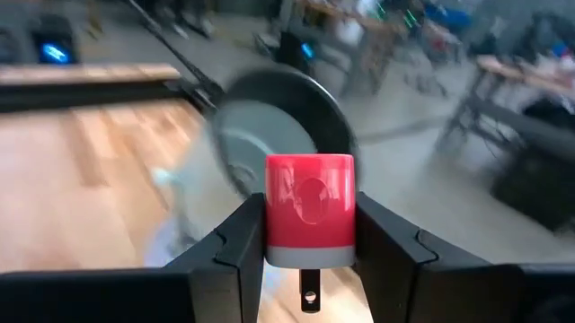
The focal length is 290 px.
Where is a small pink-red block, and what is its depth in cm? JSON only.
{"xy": [309, 209], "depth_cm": 8.8}
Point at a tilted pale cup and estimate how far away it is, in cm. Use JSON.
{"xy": [269, 126], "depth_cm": 22.4}
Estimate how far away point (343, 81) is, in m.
3.51
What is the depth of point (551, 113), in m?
2.20
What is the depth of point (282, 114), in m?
0.23
